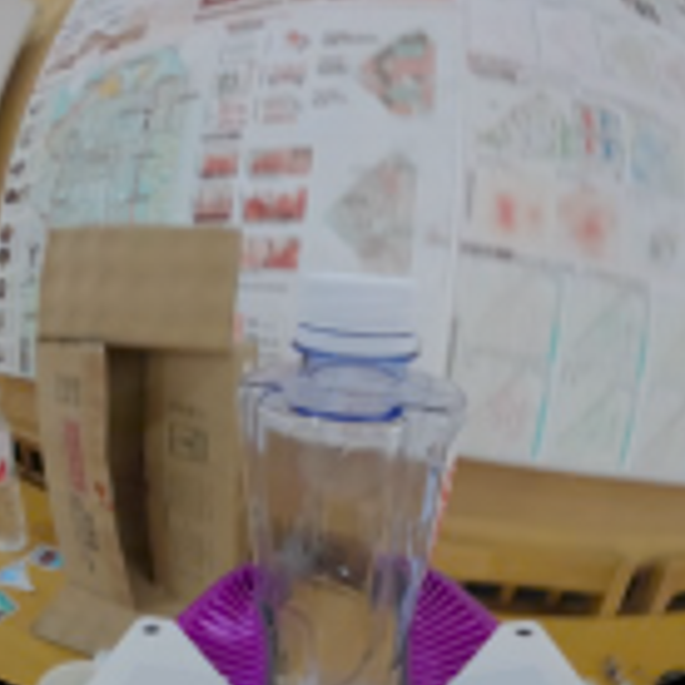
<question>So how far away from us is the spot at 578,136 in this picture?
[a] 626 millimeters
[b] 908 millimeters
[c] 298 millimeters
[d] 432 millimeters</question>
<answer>[d]</answer>
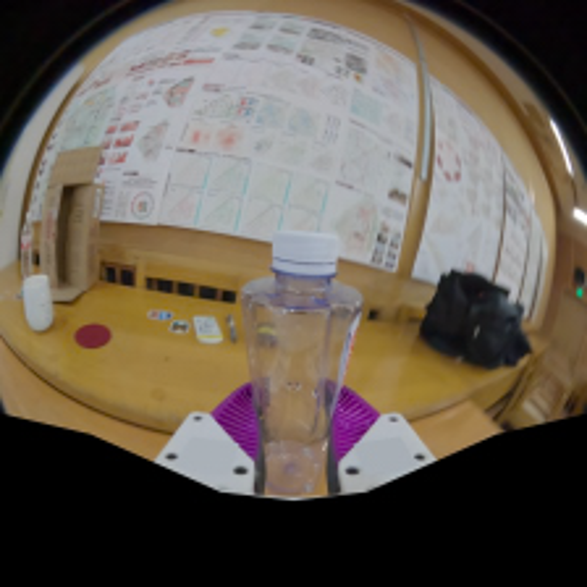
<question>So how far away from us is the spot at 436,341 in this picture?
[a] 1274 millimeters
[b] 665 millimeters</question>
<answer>[b]</answer>
